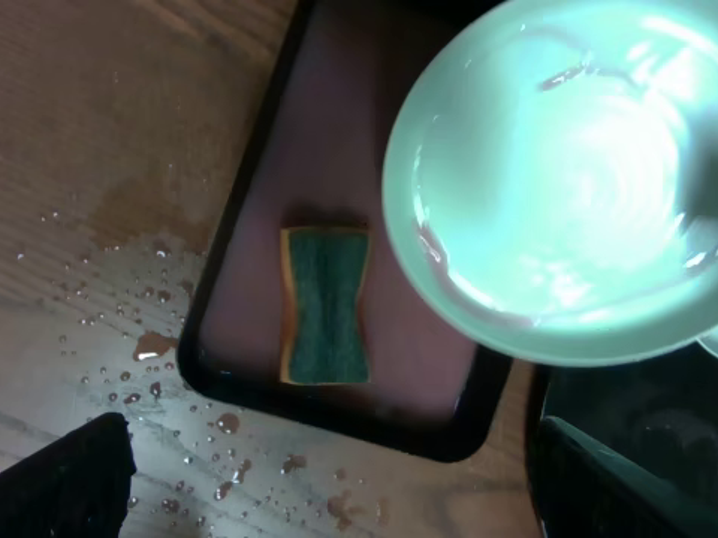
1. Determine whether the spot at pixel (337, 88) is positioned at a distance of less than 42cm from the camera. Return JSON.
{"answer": true}
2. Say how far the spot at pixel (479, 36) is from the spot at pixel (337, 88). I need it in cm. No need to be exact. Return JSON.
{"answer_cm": 11}
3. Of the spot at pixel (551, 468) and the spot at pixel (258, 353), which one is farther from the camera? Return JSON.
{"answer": "spot at pixel (258, 353)"}
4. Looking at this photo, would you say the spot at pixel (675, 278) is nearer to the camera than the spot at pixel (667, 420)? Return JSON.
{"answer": true}
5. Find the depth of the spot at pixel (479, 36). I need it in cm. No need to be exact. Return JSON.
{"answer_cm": 21}
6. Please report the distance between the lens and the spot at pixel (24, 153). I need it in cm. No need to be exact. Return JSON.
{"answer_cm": 26}
